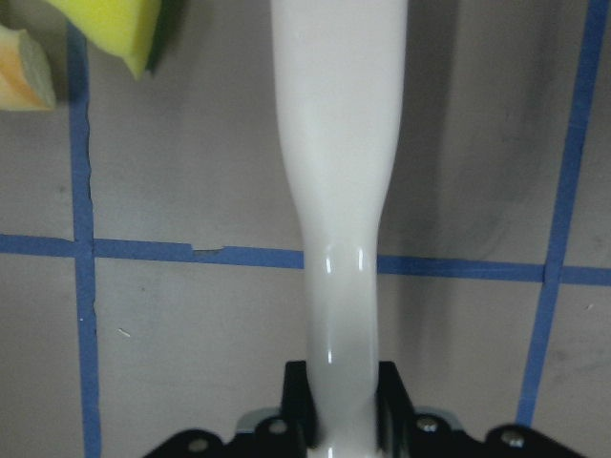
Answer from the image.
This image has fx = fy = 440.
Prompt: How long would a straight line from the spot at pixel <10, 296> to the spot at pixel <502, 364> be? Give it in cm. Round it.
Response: ~27 centimeters.

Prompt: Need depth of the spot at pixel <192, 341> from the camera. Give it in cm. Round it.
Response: ~24 centimeters.

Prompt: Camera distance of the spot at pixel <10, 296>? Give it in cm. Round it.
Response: ~23 centimeters.

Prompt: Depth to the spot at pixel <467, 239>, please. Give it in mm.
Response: ~229 millimeters.

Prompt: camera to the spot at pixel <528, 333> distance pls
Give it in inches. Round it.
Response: ~9 inches.

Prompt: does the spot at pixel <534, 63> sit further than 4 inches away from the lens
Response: Yes.

